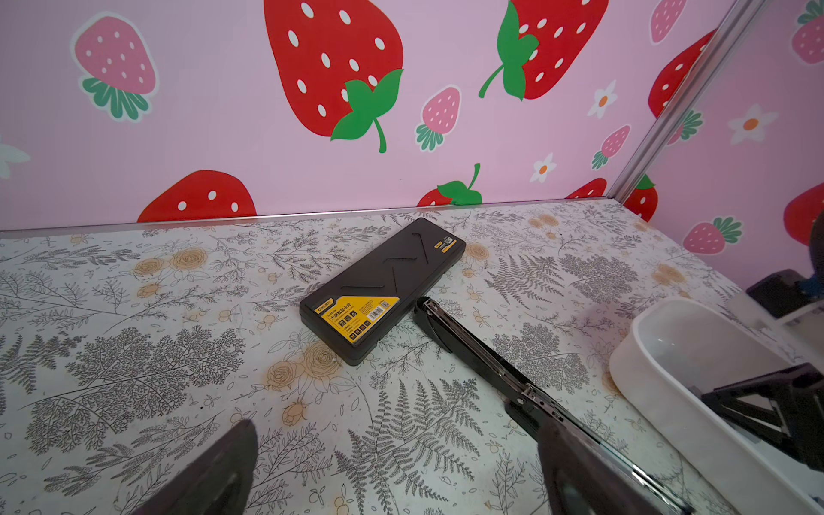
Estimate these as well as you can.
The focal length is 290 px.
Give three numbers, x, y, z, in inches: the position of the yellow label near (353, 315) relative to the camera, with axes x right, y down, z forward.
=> (-2.0, 1.8, 12.4)
